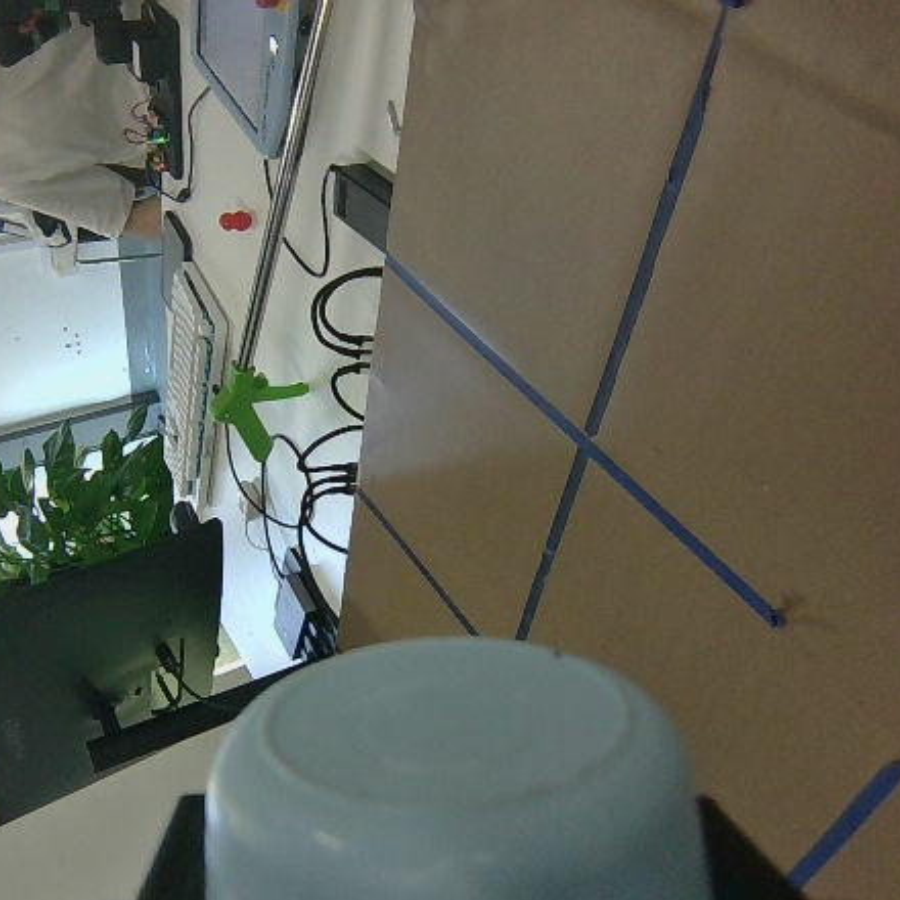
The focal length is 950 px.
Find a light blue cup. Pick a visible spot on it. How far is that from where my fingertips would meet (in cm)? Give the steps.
Where the fingertips would meet: at (442, 833), depth ~ 16.0 cm
Light blue cup: at (465, 808), depth ~ 11.3 cm
Forward = object depth - fingertip depth = 11.3 - 16.0 = -4.7 cm
Right of the fingertips ~ -0.1 cm
Down from the fingertips ~ -2.0 cm
Total distance = sqrt(forward**2 + right**2 + down**2) = sqrt((-4.7)**2 + (-0.1)**2 + (-2.0)**2) = 5.1 cm
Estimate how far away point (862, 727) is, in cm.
46.6
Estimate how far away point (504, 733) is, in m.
0.128
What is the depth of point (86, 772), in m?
1.268
